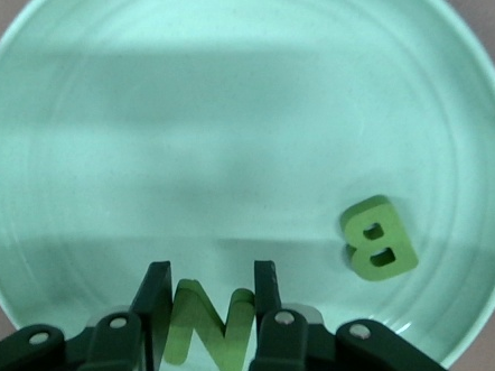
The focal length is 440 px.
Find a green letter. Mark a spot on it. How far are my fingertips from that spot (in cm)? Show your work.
Where the fingertips would meet: pixel (211, 285), depth: about 16.4 cm
Green letter: pixel (226, 339), depth: about 15.0 cm
Ahead = object depth - fingertip depth = 15.0 - 16.4 = -1.4 cm
Right of the fingertips: about 0.6 cm
Down from the fingertips: about 1.4 cm
Distance = sqrt(ahead^2 + right^2 + down^2) = sqrt((-1.4)^2 + 0.6^2 + 1.4^2) = 2.1 cm
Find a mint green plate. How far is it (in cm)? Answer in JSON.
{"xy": [223, 80], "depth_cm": 16.3}
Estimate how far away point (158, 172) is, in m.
0.17
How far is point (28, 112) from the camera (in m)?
0.16
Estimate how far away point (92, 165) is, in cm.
17.5
